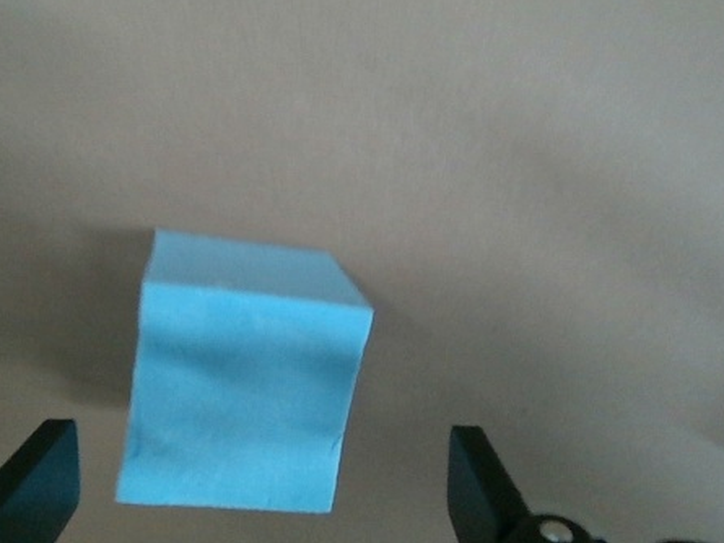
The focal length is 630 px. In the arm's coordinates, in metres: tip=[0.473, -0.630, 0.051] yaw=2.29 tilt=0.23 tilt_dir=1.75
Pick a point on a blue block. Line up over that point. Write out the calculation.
Blue block: pixel (243, 373)
Where the gripper would land: (264, 463)
Offset right in the image ≈ -0.005 m
Offset up in the image ≈ 0.027 m
Image right, in the arm's axes = (cos(yaw), sin(yaw)) = (cos(2.29), sin(2.29)) = (-0.659, 0.752)
Image up, in the arm's axes = (-sin(yaw), cos(yaw)) = (-0.752, -0.659)
Move = offset right · image right + offset up · image up = -0.005 · (-0.659, 0.752) + 0.027 · (-0.752, -0.659) = (-0.017, -0.022) m
Target = tip + move = (0.473, -0.630) + (-0.017, -0.022) = (0.456, -0.652) m
Length of the move = √((-0.017)² + (-0.022)²) = 0.028 m
Lined up before the move (within 0.02 m)? 0.028 ≥ 0.02, so no
